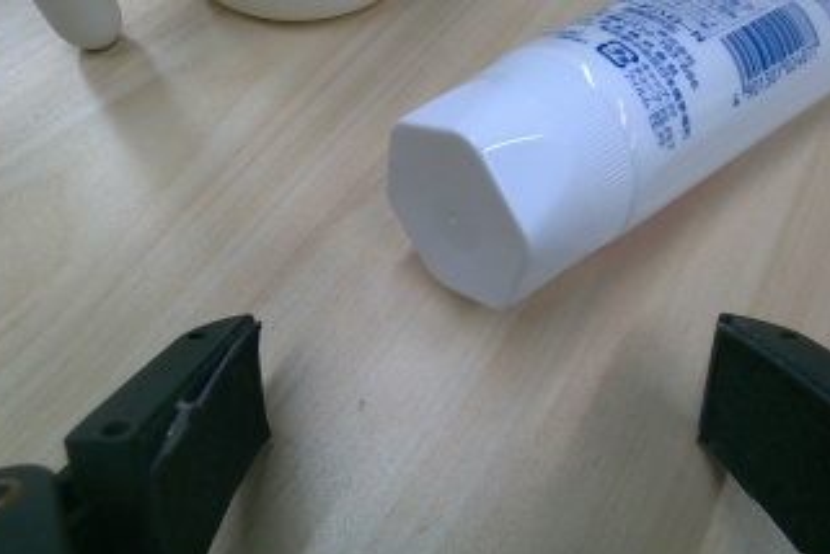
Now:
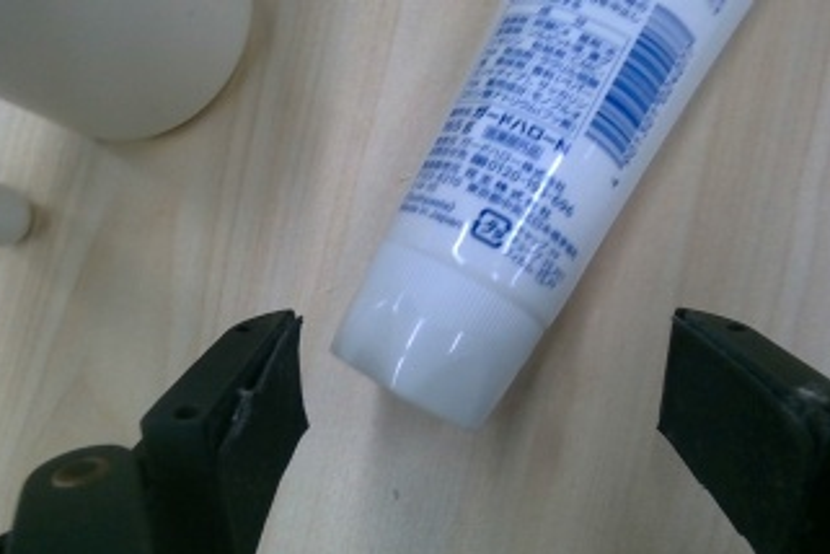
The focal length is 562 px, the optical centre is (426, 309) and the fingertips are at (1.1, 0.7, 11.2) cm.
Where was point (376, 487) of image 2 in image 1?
[339, 388]
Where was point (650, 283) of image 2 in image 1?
[728, 274]
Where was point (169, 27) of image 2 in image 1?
out of view
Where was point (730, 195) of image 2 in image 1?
[821, 225]
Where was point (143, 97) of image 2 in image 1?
out of view
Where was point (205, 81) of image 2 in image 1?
out of view
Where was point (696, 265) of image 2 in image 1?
[781, 274]
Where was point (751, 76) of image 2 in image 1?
out of view
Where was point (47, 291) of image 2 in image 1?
[79, 100]
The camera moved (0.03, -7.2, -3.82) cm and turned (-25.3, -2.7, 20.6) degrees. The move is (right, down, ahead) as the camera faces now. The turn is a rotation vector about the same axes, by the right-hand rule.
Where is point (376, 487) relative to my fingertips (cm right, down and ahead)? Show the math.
Match in image 1: (339, 388)
Lens distortion: small
Without the rotation = (339, 388) rotated by (25.3, 2.7, -20.6) degrees = (352, 162)
Parallax in y = 162 - 487 = -325 px
Pixels from centre = 162 - 309 = -147 px
Depth = (focal length · move down - pixels from centre · move ahead) / parallax = (562 · (-7.2) - (-147) · (-3.82)) / (-325) = (-4046.4 - 561.54) / (-325) = -4607.94 / (-325) = 14.2 cm
Right of the camera = (x - centre x) · depth / focal length = (376 - 426) · 14.2 / 562 = -1.3 cm
Down from the camera = (y - centre y) · depth / focal length = (487 - 309) · 14.2 / 562 = 4.5 cm
Offset = (right, down, depth) - fingertips = (-1.3, 4.5, 14.2) - (1.1, 0.7, 11.2) = (-2.4, 3.8, 3.0) cm
Between the fingers? no
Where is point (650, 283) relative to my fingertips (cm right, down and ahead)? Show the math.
Match in image 1: (728, 274)
Lens distortion: small
Without the rotation = (728, 274) rotated by (25.3, 2.7, -20.6) degrees = (736, -144)
Parallax in y = -144 - 283 = -427 px
Pixels from centre = -144 - 309 = -453 px
Depth = (focal length · move down - pixels from centre · move ahead) / parallax = (562 · (-7.2) - (-453) · (-3.82)) / (-427) = (-4046.4 - 1730.46) / (-427) = -5776.86 / (-427) = 13.5 cm
Right of the camera = (x - centre x) · depth / focal length = (650 - 426) · 13.5 / 562 = 5.4 cm
Down from the camera = (y - centre y) · depth / focal length = (283 - 309) · 13.5 / 562 = -0.6 cm
Offset = (right, down, depth) - fingertips = (5.4, -0.6, 13.5) - (1.1, 0.7, 11.2) = (4.3, -1.3, 2.3) cm
Between the fingers? no
